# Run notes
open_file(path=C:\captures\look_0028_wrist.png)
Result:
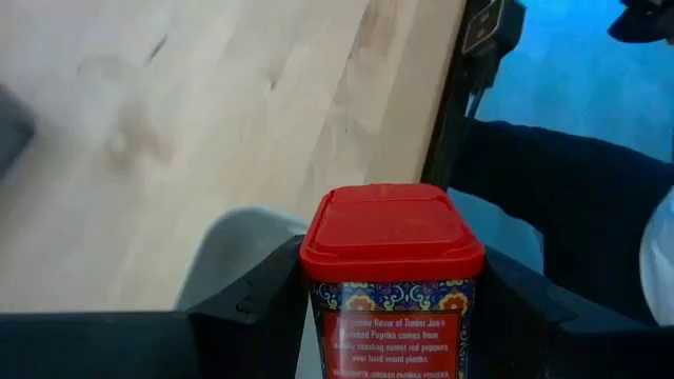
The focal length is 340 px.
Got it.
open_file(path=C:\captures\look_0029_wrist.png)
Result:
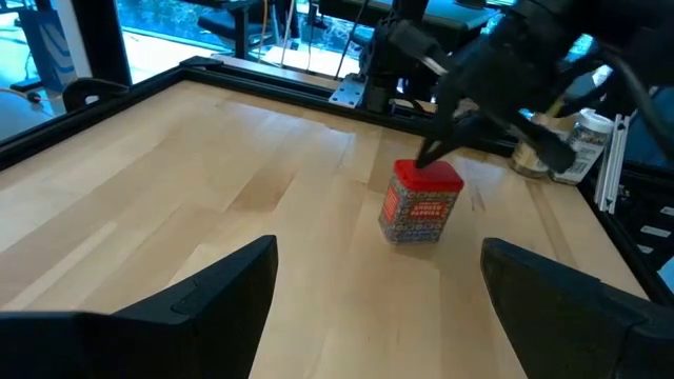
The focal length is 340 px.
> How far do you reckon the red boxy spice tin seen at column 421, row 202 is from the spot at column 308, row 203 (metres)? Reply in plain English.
0.137 meters
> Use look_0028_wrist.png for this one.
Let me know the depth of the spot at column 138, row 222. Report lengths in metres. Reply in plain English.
Maybe 0.234 meters.
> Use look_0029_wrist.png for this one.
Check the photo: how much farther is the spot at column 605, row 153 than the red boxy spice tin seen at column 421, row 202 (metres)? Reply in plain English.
It's 0.184 meters farther away.
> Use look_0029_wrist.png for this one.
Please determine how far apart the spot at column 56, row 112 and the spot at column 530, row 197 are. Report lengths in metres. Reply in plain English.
It's about 2.716 meters.
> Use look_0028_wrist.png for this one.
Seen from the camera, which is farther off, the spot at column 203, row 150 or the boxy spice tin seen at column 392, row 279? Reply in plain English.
The more distant is the spot at column 203, row 150.
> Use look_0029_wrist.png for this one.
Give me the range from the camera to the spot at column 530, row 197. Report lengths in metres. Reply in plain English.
That's 0.499 meters.
